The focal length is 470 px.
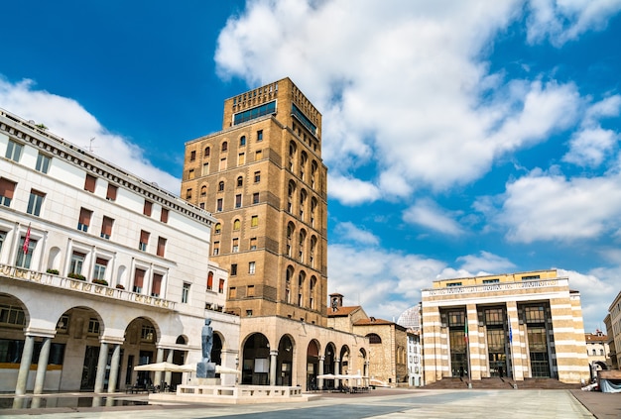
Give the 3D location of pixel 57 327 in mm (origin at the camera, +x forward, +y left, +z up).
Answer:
(34594, 18846, -8778)

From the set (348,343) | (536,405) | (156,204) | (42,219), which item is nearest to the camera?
(536,405)

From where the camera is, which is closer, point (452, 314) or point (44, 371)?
point (44, 371)

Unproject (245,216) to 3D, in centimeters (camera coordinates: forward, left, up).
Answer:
(5838, 815, -87)

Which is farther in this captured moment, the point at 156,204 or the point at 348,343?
the point at 348,343

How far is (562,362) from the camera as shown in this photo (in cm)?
6638

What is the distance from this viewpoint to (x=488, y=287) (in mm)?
74000

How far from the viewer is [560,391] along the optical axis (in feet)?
182

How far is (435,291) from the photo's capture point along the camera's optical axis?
77.8 metres

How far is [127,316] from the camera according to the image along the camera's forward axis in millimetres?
36562

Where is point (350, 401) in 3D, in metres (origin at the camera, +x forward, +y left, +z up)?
(31.00, -2.68, -12.82)

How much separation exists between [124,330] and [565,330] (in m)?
60.3

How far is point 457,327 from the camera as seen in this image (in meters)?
76.7

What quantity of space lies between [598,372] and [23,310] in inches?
2160

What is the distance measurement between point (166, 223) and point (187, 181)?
921 inches

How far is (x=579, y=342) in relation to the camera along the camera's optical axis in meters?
68.5

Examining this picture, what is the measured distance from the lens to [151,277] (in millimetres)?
40375

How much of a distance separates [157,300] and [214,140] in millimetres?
31596

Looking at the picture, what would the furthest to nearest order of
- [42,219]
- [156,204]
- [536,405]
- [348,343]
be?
[348,343]
[156,204]
[42,219]
[536,405]

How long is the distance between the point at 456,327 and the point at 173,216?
52818 millimetres

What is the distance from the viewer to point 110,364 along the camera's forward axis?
124ft

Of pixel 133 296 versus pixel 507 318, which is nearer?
pixel 133 296

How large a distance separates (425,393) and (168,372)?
26081 millimetres
